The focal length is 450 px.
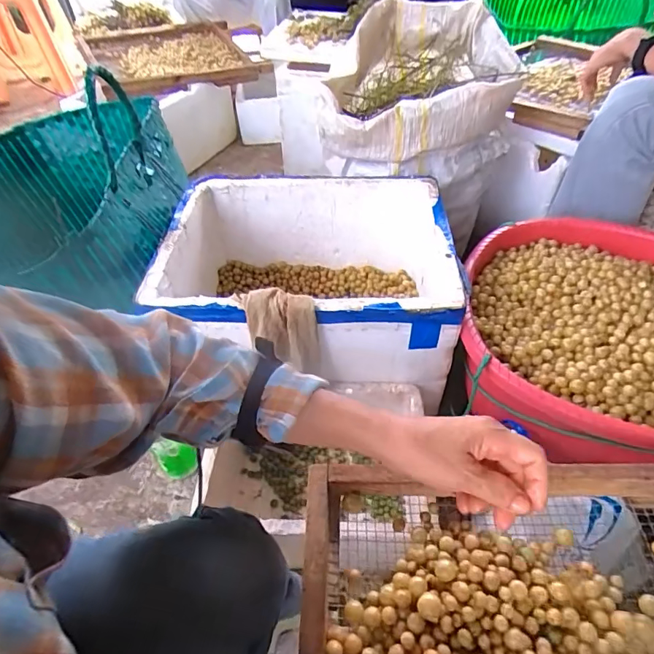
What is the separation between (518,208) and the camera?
0.982 m

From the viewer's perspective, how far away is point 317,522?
436 mm

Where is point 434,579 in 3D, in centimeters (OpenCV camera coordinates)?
(9.8, 23.0, 40.9)

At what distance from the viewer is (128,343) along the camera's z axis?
32.0 centimetres

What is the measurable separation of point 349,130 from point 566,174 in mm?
460

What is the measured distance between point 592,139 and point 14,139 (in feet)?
4.100

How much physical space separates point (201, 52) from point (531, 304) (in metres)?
1.642

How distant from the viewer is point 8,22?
6.792ft

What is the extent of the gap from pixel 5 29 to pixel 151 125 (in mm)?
1861

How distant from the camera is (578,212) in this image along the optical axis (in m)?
0.932

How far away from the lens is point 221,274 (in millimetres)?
1020

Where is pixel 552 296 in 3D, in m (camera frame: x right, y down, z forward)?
(0.368, -0.049, 0.734)

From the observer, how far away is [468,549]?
1.411ft

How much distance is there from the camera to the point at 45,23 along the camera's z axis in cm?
212.2

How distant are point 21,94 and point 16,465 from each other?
2538 mm

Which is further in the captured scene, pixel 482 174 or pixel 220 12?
pixel 220 12

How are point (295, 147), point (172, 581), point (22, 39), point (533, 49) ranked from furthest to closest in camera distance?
point (22, 39), point (295, 147), point (533, 49), point (172, 581)

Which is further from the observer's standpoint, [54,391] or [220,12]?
[220,12]

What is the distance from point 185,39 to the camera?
176.8cm

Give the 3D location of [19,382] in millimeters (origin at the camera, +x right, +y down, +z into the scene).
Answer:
(-159, 29, 233)

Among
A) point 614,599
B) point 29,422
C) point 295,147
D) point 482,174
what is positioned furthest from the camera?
point 295,147

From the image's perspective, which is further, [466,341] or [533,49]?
[533,49]

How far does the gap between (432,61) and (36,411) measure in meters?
0.951
